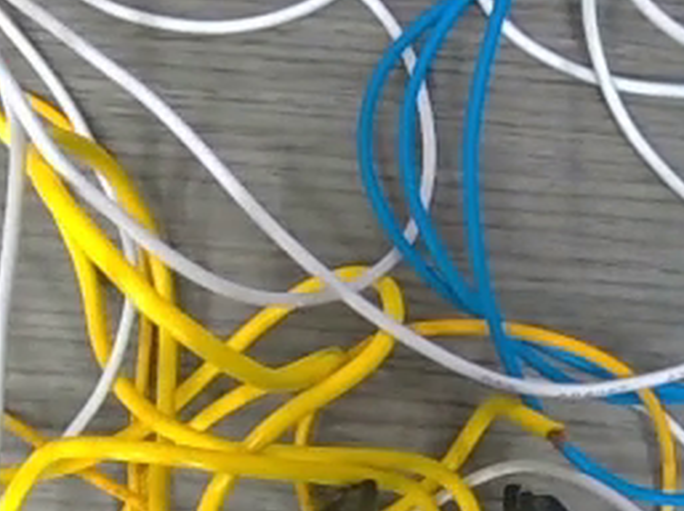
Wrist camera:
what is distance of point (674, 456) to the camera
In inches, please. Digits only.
6.2
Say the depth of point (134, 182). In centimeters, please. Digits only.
17.0
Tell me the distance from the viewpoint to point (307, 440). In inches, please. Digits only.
6.6
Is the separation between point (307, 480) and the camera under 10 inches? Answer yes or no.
Yes.
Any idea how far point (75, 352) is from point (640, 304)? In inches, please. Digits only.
3.6
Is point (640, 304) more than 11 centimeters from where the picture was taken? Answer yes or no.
Yes.
